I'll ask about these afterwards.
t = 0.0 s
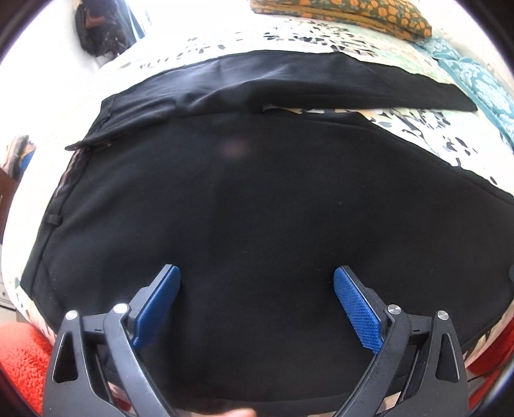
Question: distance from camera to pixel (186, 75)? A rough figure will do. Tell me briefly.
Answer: I'd estimate 22 cm.

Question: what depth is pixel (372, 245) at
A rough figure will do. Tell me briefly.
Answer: Around 10 cm.

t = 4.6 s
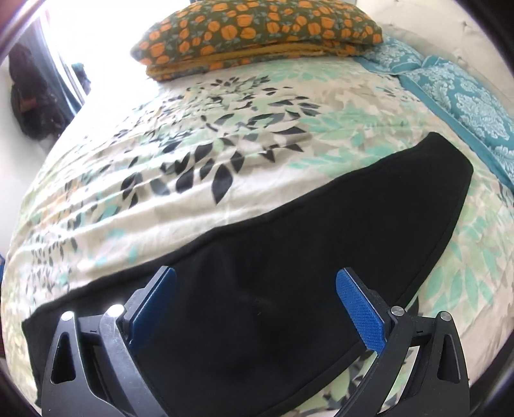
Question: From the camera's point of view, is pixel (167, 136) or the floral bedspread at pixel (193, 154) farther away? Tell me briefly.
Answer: That would be pixel (167, 136).

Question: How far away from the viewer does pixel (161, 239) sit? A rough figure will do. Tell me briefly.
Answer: The depth is 21 cm.

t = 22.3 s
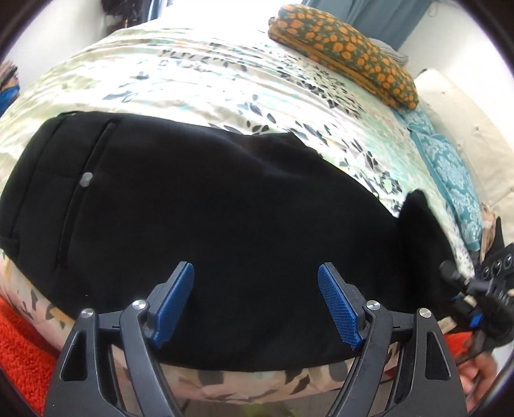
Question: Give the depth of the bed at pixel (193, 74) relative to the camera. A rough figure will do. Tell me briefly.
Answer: Roughly 31 cm.

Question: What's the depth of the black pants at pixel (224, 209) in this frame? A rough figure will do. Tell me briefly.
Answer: Roughly 16 cm from the viewpoint.

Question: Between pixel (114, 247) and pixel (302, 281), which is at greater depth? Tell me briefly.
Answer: Pixel (302, 281) is further.

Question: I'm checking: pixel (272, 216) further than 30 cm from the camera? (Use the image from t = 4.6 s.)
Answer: No

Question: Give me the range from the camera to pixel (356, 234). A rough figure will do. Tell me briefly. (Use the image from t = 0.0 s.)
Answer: Somewhere near 10 cm.

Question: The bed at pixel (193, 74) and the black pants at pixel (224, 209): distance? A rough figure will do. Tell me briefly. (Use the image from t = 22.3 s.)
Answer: About 32 cm apart.

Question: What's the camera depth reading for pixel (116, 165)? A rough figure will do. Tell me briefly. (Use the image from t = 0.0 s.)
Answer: Close to 14 cm.

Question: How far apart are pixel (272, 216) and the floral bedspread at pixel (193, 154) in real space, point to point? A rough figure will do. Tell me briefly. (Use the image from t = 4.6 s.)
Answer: Roughly 17 cm in a straight line.

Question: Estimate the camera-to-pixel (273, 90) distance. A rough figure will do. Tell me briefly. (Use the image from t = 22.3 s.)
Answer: It's roughly 37 cm from the lens.

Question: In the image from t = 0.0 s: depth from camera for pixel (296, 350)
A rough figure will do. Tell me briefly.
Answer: 8 cm, roughly.

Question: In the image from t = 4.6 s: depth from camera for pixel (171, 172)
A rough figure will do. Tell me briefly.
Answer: Depth: 28 cm.

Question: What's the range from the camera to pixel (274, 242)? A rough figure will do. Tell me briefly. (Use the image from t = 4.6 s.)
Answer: That's 20 cm.

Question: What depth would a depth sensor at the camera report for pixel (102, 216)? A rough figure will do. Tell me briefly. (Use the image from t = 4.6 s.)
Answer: Its depth is about 24 cm.

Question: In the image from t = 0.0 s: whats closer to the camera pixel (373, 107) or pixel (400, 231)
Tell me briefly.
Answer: Pixel (400, 231) sits closer.

